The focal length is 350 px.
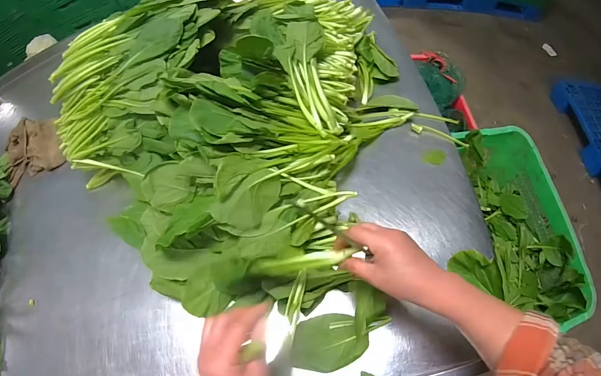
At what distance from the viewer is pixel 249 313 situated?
1.017ft

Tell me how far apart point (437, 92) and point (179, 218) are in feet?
3.76

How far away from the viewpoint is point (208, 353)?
0.946ft

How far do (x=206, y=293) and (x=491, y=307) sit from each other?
393 mm

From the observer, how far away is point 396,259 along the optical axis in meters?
0.35

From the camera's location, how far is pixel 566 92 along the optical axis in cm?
160.4

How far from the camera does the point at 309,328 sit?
490 mm

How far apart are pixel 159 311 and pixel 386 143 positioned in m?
0.50

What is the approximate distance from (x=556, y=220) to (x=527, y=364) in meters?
0.74

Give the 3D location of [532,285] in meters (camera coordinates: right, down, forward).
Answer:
(0.728, 0.266, 0.886)

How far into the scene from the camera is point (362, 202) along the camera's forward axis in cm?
58.5

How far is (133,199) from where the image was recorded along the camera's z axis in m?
0.63

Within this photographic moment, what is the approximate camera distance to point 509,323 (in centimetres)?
29.4

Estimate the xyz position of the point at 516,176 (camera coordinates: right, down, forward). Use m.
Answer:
(0.694, -0.066, 0.981)

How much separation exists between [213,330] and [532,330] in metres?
0.32

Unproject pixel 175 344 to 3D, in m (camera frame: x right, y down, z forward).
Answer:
(-0.202, 0.244, 0.494)

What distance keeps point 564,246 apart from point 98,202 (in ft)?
3.90

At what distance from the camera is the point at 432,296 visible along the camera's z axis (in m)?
0.33
